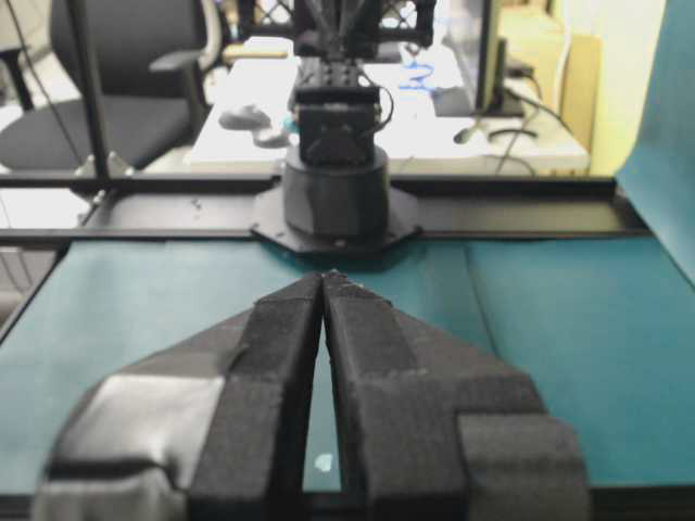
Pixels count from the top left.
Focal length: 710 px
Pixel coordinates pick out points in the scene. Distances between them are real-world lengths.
The distance of point column 210, row 211 from point column 212, row 45 is about 129.6 centimeters.
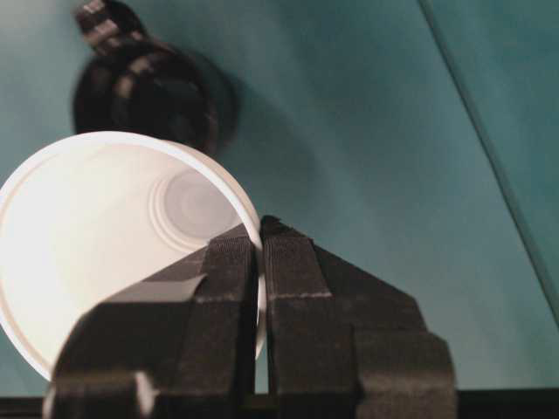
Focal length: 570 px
The distance of point column 354, row 236 from point column 56, row 85 is about 20.2 centimeters.
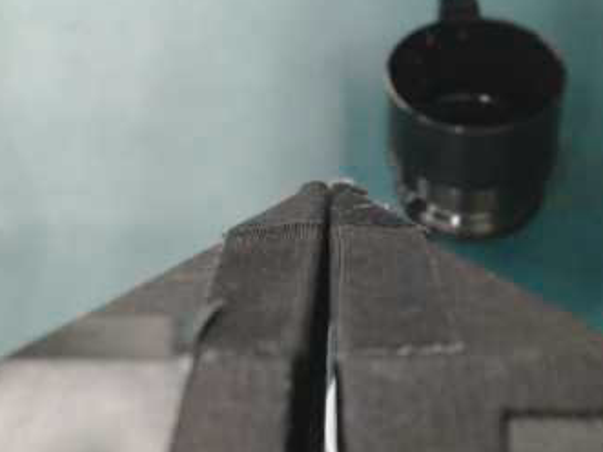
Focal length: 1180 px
The distance of point column 137, row 82 from point column 459, row 401 is about 50.8 centimeters.
